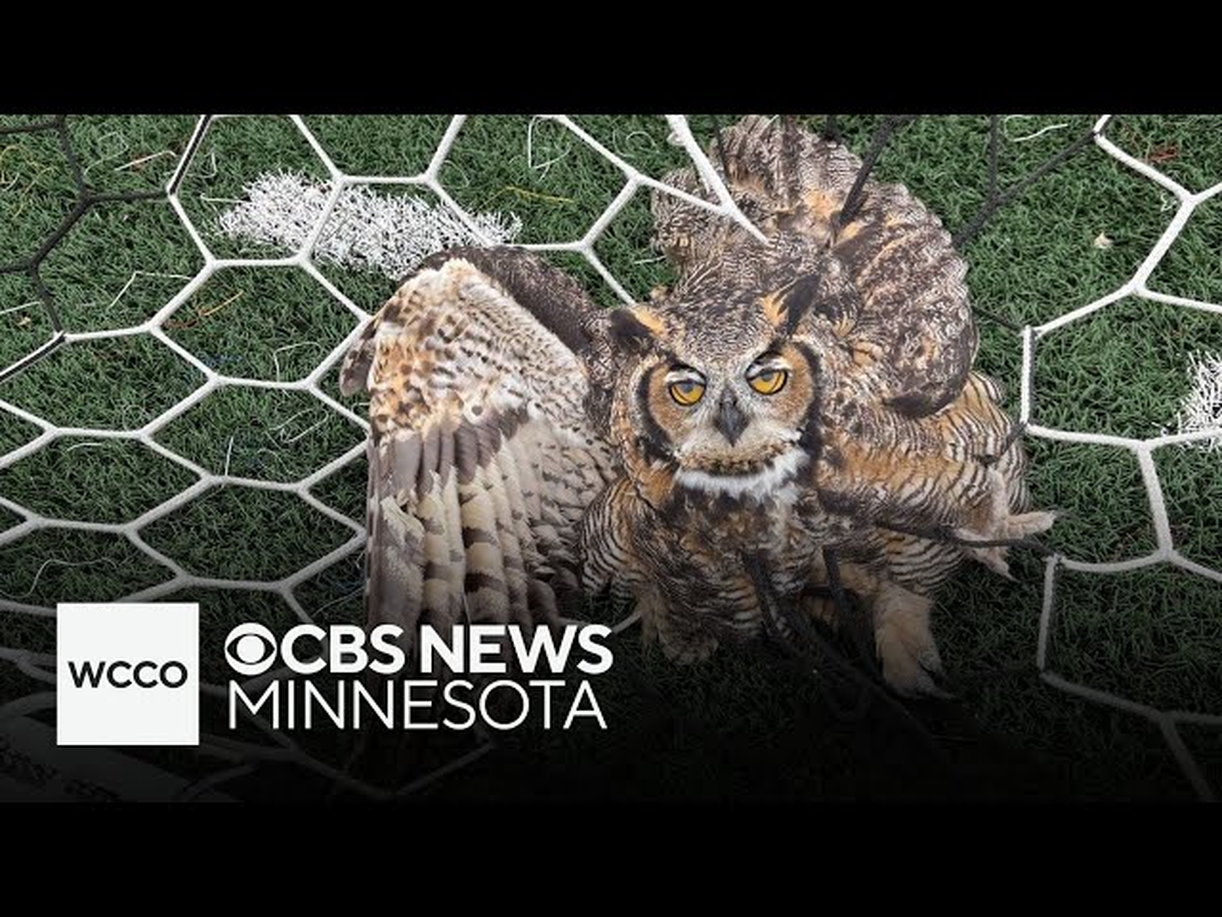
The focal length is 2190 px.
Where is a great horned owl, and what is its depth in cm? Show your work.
Location: (697, 421)
Opposite edges: (371, 461), (995, 386)
Size in pixels = √((995 - 371)² + (461 - 386)²) = 628 px
True size ≈ 42.0 cm
Depth = focal length · true size / size in pixels = 2190 · 42.0 / 628 = 146.5 cm
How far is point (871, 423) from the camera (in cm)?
140.9
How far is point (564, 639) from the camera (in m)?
1.504
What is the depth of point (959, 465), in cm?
146.0
